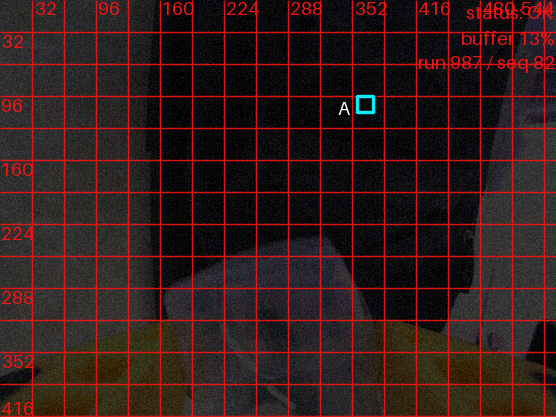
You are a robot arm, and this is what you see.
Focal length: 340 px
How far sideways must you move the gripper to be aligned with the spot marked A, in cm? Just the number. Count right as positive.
+4.5
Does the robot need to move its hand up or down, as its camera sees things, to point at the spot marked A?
up
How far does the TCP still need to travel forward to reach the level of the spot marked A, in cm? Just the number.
12.5
